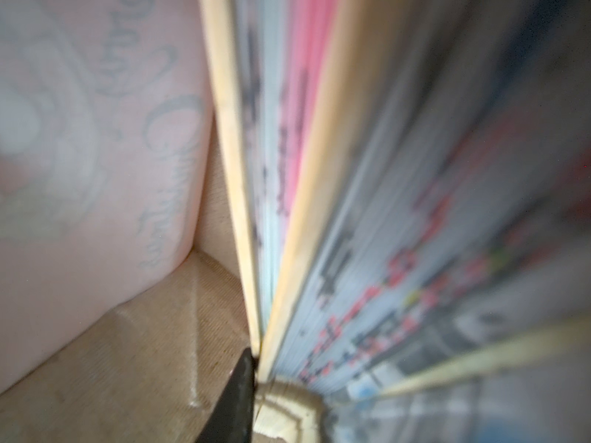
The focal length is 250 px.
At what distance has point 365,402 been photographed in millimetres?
103

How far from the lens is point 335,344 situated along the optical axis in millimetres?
102

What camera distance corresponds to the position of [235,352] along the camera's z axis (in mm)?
239

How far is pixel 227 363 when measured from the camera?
0.765 feet

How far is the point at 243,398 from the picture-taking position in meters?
0.072

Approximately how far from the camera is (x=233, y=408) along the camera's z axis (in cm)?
6.5

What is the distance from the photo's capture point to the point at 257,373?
0.095 metres
